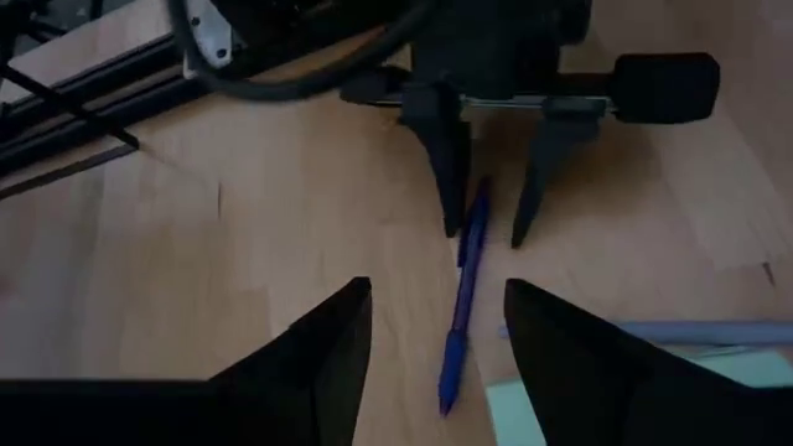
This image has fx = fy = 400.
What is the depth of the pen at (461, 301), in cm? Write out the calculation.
Physical span ≈ 14.5 cm
Edge pixels: (443, 414), (482, 179)
Apparent span = √((482 − 443)² + (414 − 179)²) = 238 px
Distance = focal length × physical span ÷ apparent span = 400 × 14.5 ÷ 238 = 24.4 cm
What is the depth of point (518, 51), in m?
0.166
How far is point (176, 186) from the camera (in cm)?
34.9
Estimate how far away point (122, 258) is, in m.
0.339
